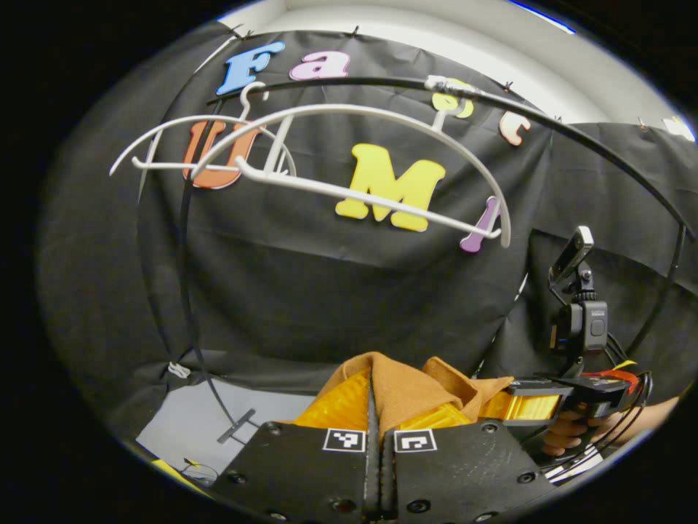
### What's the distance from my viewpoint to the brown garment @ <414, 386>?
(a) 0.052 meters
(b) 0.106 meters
b

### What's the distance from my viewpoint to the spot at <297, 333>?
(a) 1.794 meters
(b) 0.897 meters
b

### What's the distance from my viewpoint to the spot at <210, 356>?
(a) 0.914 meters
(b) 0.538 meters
a

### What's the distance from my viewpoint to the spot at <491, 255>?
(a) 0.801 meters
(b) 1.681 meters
a

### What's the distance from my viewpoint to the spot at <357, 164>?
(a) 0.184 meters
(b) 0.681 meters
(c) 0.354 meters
b

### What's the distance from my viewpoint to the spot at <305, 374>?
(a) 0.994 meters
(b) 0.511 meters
a

